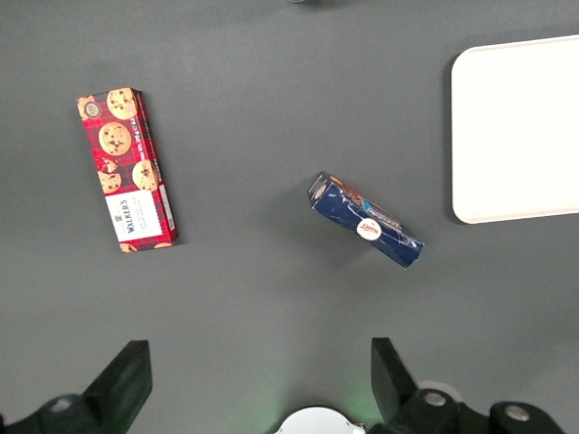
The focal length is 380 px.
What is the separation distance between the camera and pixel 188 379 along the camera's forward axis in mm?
645

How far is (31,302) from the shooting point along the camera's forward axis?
1.955ft

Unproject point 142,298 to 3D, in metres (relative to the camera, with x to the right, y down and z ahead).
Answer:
(-0.232, 0.128, 0.592)

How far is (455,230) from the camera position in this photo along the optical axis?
561mm

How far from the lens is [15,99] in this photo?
50.6cm

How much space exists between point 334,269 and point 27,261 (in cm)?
47.1

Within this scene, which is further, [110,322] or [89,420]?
[110,322]

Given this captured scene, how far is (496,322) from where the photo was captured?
1.990 feet

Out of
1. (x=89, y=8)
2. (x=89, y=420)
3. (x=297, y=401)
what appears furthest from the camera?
(x=297, y=401)

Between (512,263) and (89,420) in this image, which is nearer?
(89,420)

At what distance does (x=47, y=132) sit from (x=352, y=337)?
0.55 metres

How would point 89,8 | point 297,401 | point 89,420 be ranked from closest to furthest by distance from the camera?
point 89,420
point 89,8
point 297,401

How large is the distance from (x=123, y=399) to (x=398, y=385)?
89 mm

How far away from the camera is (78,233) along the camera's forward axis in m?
0.56

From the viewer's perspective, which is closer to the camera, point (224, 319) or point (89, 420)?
point (89, 420)

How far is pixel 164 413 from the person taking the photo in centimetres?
67.2

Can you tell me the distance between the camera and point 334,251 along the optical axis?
1.883 feet

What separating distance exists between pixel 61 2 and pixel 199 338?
0.51 metres

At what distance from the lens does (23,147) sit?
1.720 ft

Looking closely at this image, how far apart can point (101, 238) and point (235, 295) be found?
0.718ft

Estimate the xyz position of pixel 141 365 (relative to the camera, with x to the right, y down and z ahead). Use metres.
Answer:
(-0.055, 0.055, 0.140)

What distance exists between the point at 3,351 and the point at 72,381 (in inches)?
4.83

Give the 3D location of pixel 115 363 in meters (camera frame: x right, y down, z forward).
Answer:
(-0.059, 0.050, 0.127)
